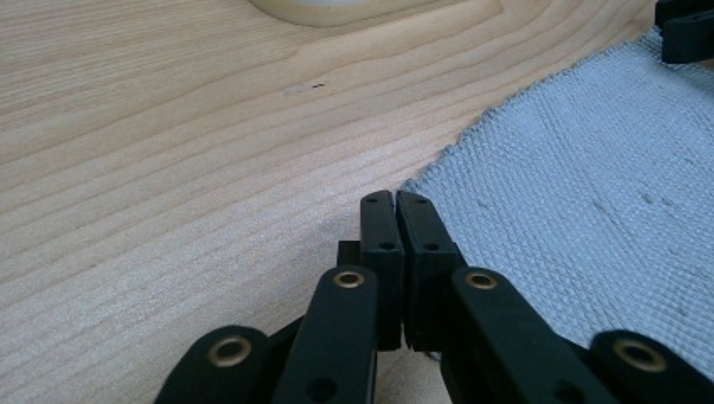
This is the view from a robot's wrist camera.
A straight line from the surface at (x=162, y=140) to the surface at (x=61, y=305) would be 5.5 centimeters long.
Along the camera's viewing axis, the surface at (x=162, y=140) is 11.9 centimeters out.
The estimated distance from the surface at (x=177, y=308) to the surface at (x=522, y=335) is 8.2 centimeters.
